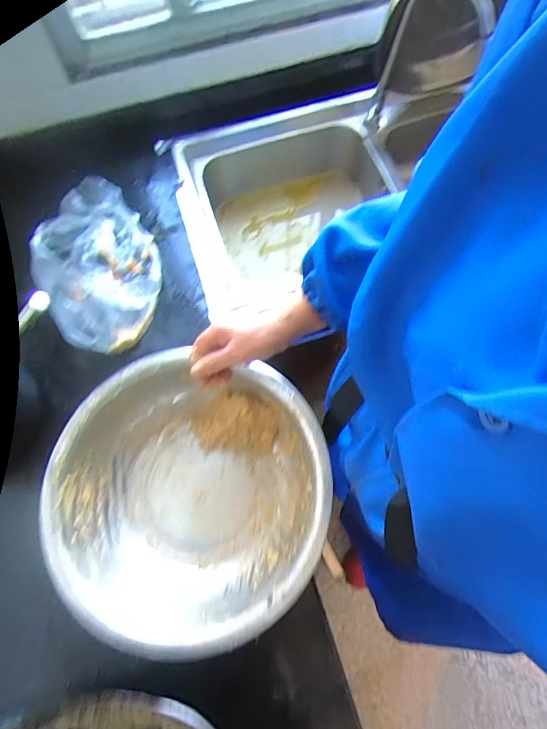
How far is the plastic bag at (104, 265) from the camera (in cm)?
68.0
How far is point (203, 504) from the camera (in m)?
0.504
